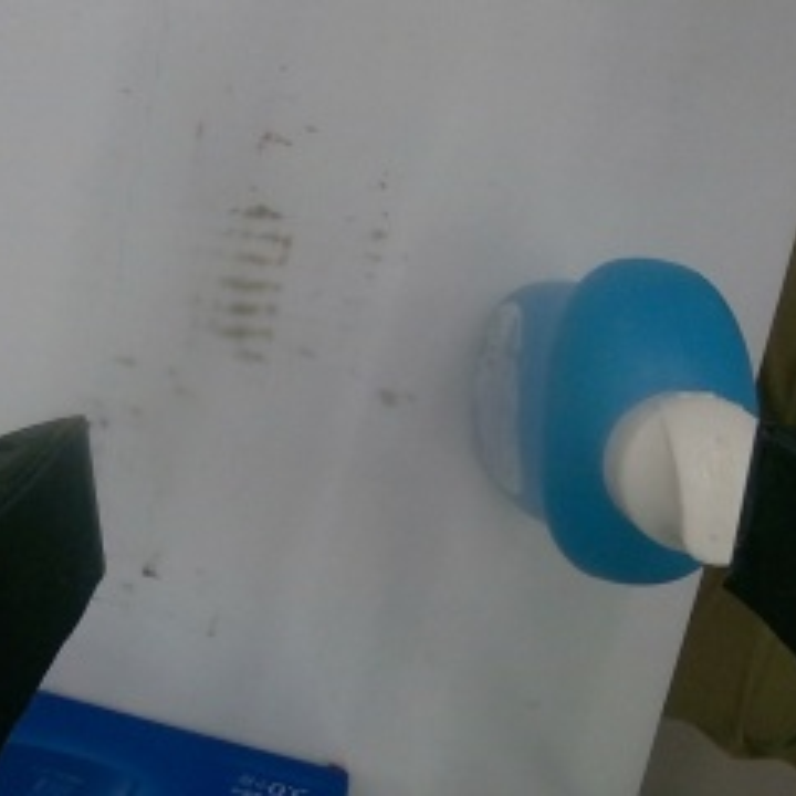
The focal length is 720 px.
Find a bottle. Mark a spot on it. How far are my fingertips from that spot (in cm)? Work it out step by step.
Where the fingertips would meet: at (404, 446), depth ≈ 11.4 cm
Bottle: at (615, 439), depth ≈ 15.8 cm
Forward = object depth - fingertip depth = 15.8 - 11.4 = 4.4 cm
Right of the fingertips ≈ 5.0 cm
Down from the fingertips ≈ 0.2 cm
Distance = sqrt(forward^2 + right^2 + down^2) = sqrt(4.4^2 + 5.0^2 + 0.2^2) = 6.7 cm
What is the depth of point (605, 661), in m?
0.344
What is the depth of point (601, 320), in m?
0.178
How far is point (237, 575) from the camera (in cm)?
35.0
